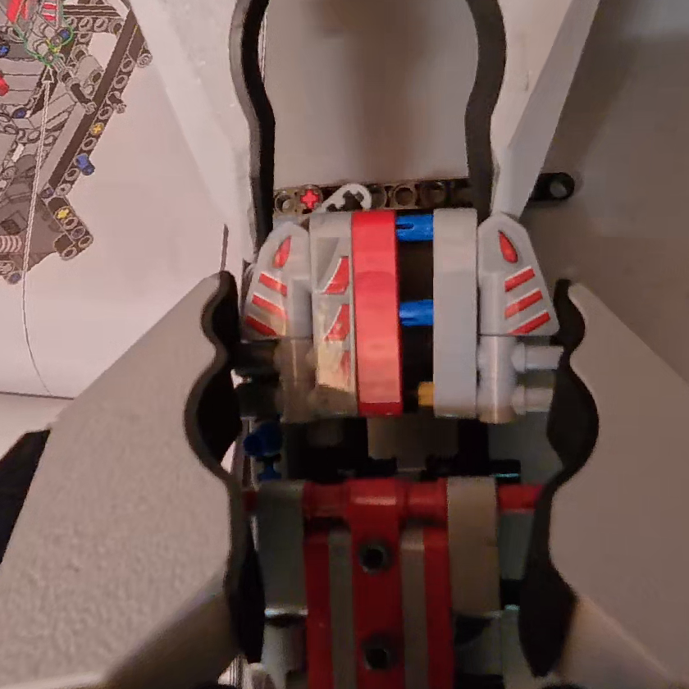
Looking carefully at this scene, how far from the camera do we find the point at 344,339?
123 millimetres

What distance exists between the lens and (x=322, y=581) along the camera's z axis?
0.11 m

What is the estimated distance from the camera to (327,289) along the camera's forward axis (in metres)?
0.12

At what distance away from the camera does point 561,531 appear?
2.95 inches

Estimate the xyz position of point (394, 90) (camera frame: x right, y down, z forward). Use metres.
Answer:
(0.016, -0.071, 0.187)

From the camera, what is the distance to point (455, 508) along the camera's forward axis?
0.11 metres

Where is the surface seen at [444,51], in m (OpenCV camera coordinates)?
(0.029, -0.081, 0.183)

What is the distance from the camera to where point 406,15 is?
0.605 ft

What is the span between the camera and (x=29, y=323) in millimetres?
197

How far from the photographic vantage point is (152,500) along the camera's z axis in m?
0.08

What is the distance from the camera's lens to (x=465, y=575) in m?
0.11
